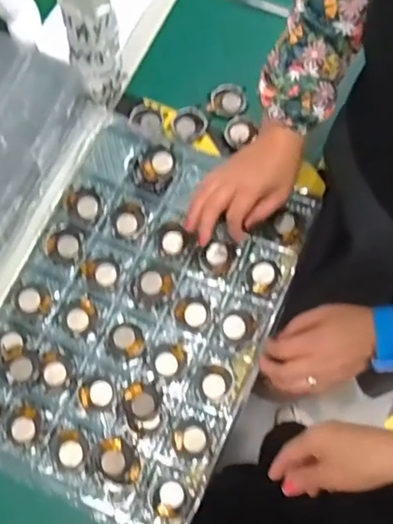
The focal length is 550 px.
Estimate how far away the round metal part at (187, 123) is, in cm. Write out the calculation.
Endpoints: (189, 107), (189, 144)
Physical size ≈ 4.9 cm
Size in the image = 144 − 107 = 37 px
Distance from the camera = focal length × physical size / size in the image = 550 × 4.9 / 37 = 72.8 cm
